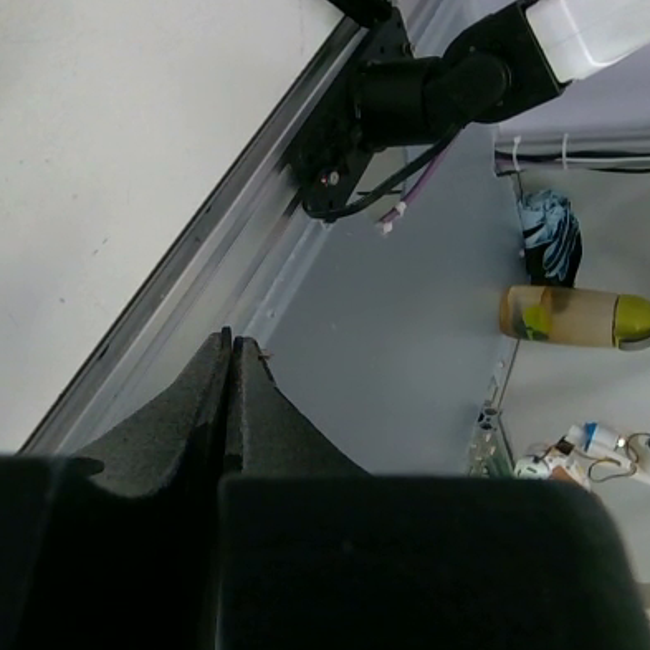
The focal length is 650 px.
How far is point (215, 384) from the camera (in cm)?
10.9
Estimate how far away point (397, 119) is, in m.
0.456
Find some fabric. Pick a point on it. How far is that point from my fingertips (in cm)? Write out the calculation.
Where the fingertips would meet: at (233, 349), depth ≈ 14.9 cm
Fabric: at (549, 222), depth ≈ 87.2 cm
Forward = object depth - fingertip depth = 87.2 - 14.9 = 72.3 cm
Right of the fingertips ≈ 40.0 cm
Down from the fingertips ≈ -8.5 cm
Distance = sqrt(forward^2 + right^2 + down^2) = sqrt(72.3^2 + 40.0^2 + (-8.5)^2) = 83.1 cm
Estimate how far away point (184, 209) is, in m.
0.361
